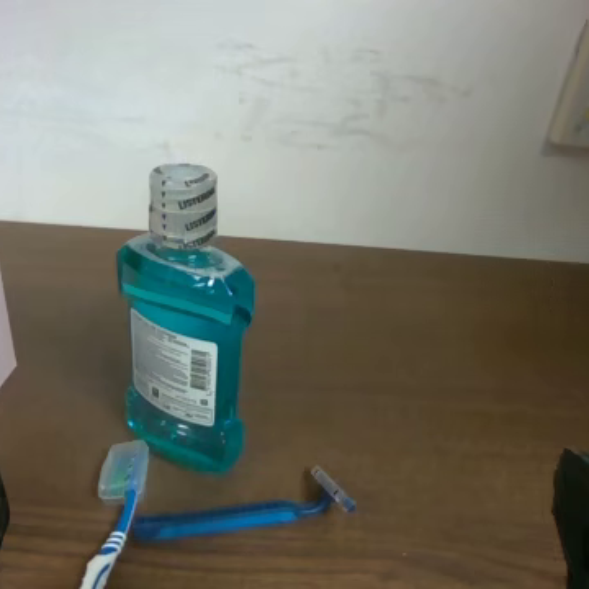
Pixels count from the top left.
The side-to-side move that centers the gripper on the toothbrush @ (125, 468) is 7.8 cm to the left.
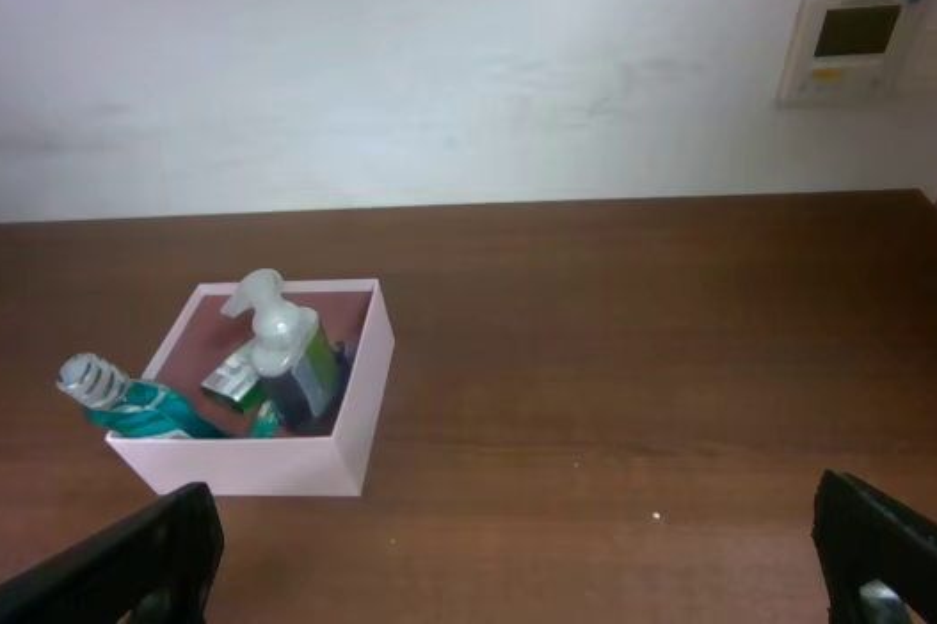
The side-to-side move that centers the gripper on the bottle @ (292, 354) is 17.8 cm to the left.
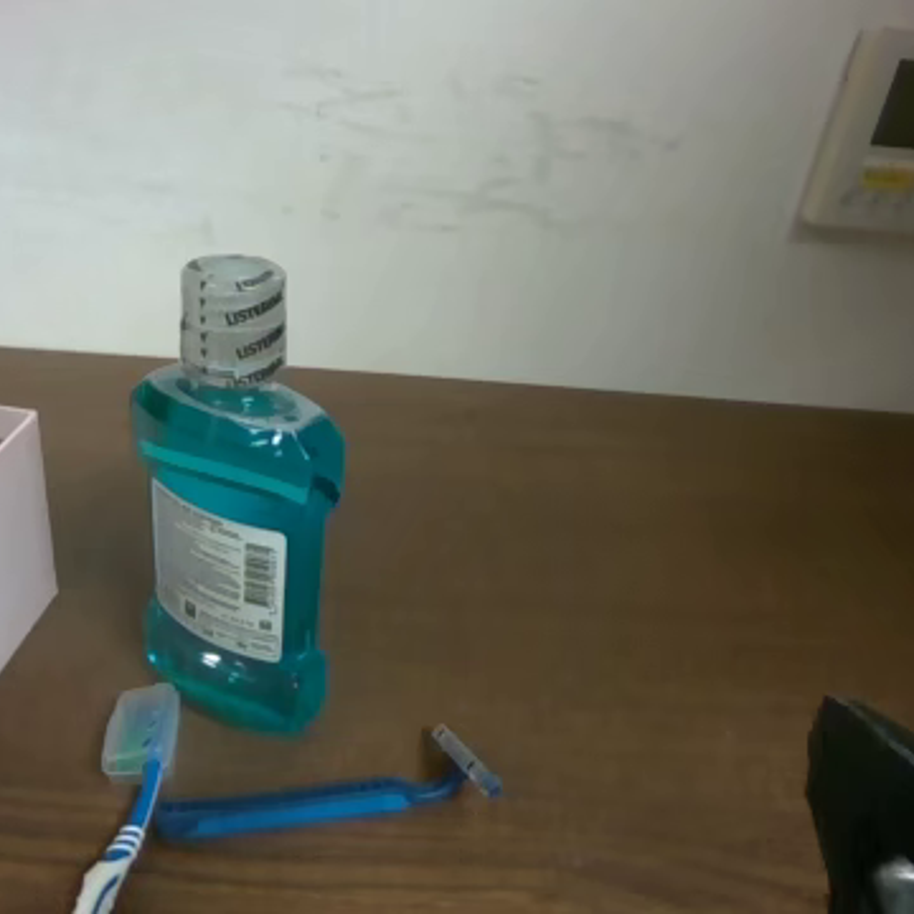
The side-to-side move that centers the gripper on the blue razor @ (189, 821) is 5.5 cm to the left.
